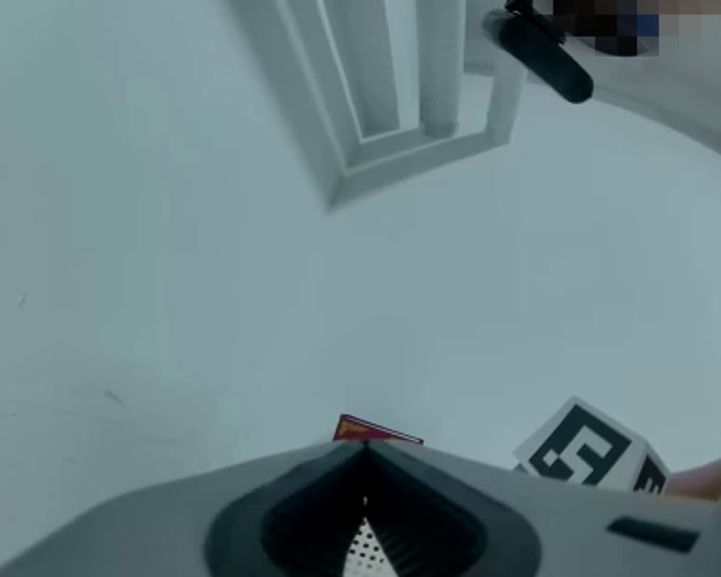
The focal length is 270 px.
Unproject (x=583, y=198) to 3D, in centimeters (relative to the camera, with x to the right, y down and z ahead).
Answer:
(67.7, -28.8, 69.2)

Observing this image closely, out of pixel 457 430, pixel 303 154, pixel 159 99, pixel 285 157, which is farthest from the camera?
pixel 303 154

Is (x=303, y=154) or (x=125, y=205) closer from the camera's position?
(x=125, y=205)

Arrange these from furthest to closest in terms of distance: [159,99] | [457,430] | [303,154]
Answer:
[303,154]
[457,430]
[159,99]

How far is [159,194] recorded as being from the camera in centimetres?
35.1

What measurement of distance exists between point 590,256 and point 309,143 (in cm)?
81.2

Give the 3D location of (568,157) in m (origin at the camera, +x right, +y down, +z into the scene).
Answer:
(0.696, -0.453, 0.759)

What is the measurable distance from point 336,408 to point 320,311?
256 mm

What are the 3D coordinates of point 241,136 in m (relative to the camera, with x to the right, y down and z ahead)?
(-0.223, -0.292, 0.469)

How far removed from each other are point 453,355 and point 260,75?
0.72 meters

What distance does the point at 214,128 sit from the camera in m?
0.41

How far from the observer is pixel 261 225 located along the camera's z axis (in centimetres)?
59.4

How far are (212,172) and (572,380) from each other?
0.86 meters

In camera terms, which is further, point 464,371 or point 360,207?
point 360,207

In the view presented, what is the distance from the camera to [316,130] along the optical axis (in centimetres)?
69.4

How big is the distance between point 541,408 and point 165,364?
771mm

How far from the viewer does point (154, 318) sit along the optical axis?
15.09 inches

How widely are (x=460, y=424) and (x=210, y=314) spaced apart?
0.58m

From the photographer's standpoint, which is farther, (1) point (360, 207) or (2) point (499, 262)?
(1) point (360, 207)

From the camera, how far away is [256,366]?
0.68 m

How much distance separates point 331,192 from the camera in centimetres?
86.4

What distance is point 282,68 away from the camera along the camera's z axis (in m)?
0.50

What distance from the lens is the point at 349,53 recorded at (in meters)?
0.70
